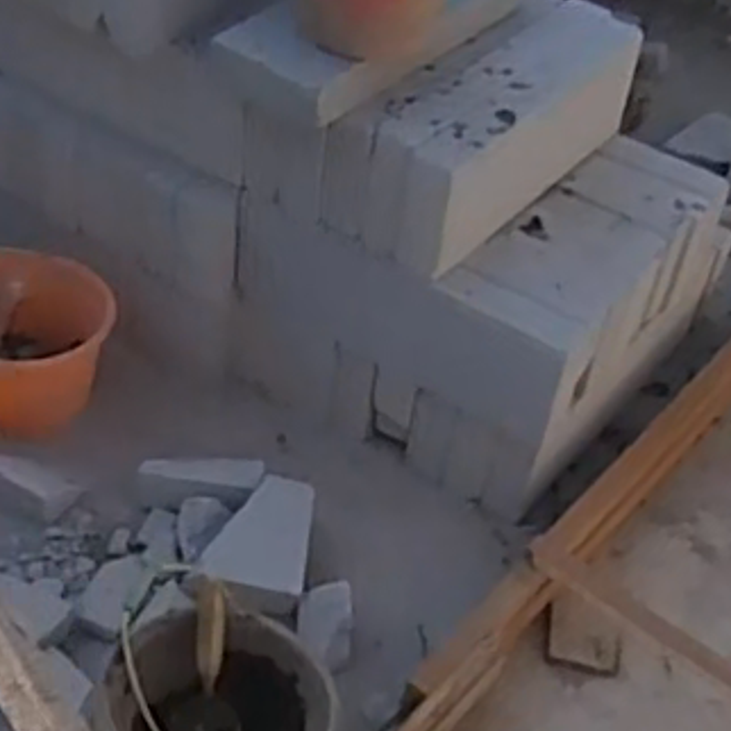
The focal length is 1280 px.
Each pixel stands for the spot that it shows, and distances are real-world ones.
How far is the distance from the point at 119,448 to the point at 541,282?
2.370ft

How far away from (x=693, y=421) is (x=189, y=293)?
2.815 ft

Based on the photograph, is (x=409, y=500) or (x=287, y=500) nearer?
(x=287, y=500)

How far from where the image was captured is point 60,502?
6.320 feet

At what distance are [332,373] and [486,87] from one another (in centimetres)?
52.0

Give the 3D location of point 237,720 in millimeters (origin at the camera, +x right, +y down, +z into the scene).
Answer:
(-162, 449, 1608)

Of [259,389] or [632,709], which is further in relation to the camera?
[259,389]

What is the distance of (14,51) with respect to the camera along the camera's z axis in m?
2.027

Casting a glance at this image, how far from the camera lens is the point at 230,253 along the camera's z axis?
203.7 cm

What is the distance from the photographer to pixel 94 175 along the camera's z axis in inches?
80.19

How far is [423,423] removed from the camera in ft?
6.701

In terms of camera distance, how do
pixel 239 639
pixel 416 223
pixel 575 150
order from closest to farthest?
pixel 239 639
pixel 416 223
pixel 575 150

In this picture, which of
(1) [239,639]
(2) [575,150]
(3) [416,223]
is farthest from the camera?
(2) [575,150]

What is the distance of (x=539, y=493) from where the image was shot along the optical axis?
204.0 centimetres

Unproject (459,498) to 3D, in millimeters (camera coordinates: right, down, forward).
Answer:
(150, 213, 2064)

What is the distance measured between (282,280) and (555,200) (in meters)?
0.438

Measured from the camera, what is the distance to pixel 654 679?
1.839 meters

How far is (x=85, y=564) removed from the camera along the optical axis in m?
1.866

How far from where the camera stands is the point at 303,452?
2.129m

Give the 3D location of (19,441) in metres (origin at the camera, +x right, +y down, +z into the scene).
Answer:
(-0.538, 0.118, 1.965)

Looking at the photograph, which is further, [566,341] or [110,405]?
[110,405]

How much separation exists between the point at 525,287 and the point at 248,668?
66.0 centimetres

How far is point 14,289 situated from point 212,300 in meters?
0.314
